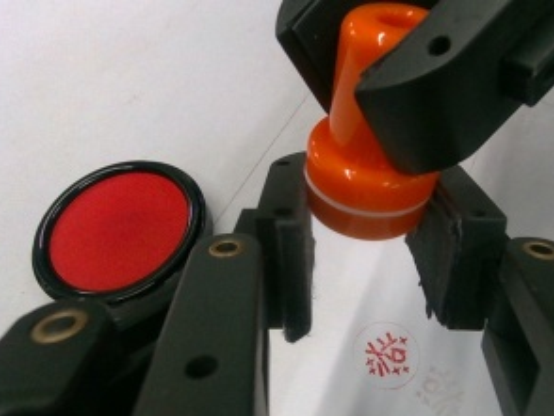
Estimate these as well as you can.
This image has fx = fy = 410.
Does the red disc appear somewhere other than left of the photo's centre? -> No.
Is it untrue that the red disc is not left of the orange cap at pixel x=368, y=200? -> Yes.
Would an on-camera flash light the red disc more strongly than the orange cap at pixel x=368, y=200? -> No.
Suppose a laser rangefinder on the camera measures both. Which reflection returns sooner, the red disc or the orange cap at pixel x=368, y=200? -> The orange cap.
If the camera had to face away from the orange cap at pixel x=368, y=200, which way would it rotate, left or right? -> Left.
